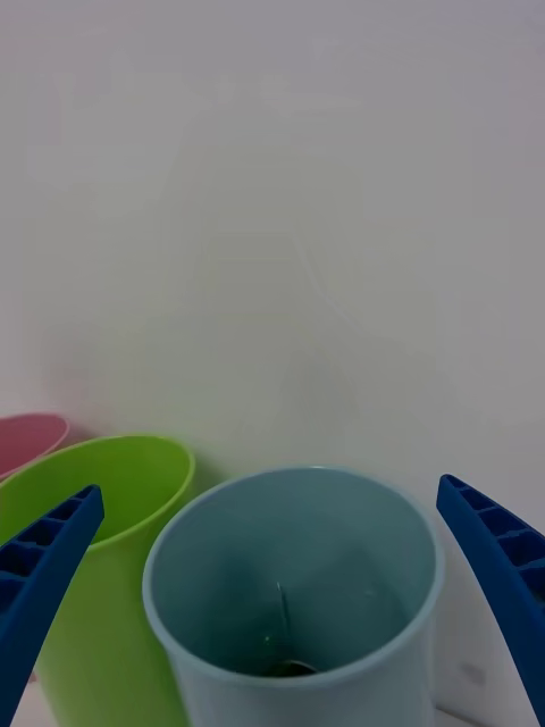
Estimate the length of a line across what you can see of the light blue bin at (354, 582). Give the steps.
Actual span ≈ 14.4 cm
Edge pixels: (143, 596), (436, 596)
Apparent span = 436 - 143 = 293 px
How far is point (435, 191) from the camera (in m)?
0.25
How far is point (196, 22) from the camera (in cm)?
28.5
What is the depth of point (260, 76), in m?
0.28
